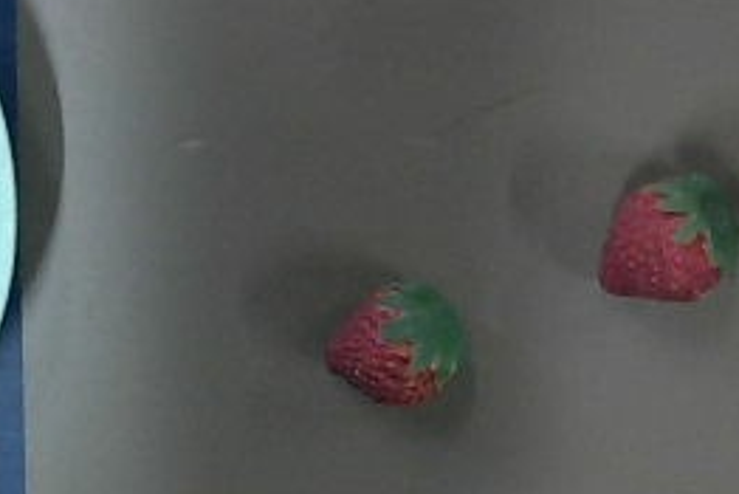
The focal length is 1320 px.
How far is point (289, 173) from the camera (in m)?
0.34
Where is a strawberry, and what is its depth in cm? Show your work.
Location: (399, 345)
Edge pixels: (365, 393), (440, 294)
Apparent size = sqrt((440 - 365)^2 + (393 - 294)^2) = 124 px
Physical size ≈ 3.2 cm
Distance = focal length * physical size / apparent size = 1320 * 3.2 / 124 = 34.1 cm
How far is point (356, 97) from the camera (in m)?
0.34
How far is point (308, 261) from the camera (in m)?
0.35
